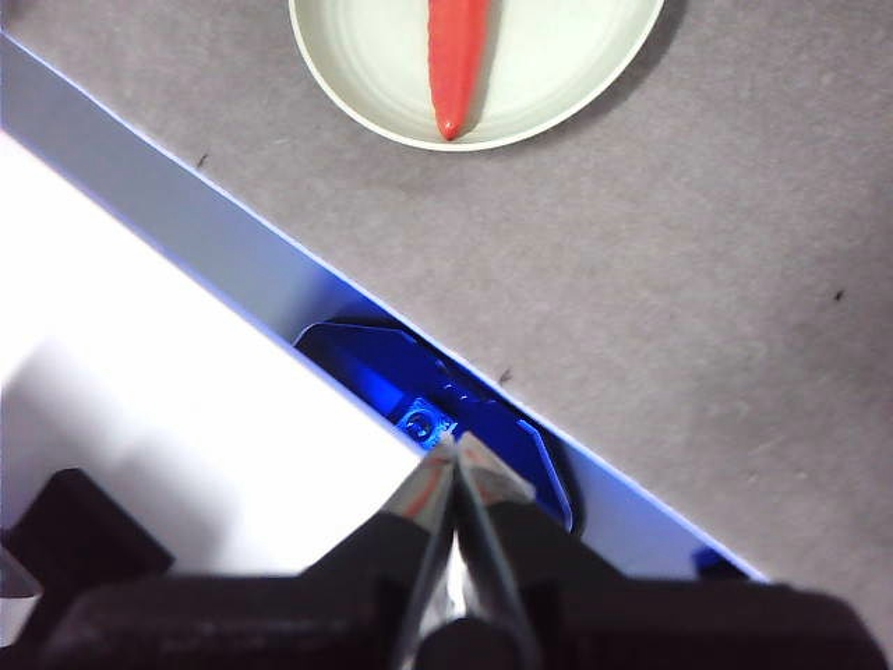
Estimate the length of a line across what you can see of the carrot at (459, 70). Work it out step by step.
Real size ≈ 2.6 cm
Endpoints: (429, 70), (477, 70)
Apparent size = 477 − 429 = 48 px
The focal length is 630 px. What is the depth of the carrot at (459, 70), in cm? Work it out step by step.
Distance = focal length × real size / apparent size = 630 × 2.6 / 48 = 34.1 cm
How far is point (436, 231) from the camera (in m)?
0.342
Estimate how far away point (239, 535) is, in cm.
35.1
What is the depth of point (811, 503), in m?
0.294
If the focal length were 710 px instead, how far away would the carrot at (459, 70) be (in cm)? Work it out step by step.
Distance = focal length × real size / apparent size = 710 × 2.6 / 48 = 38.5 cm
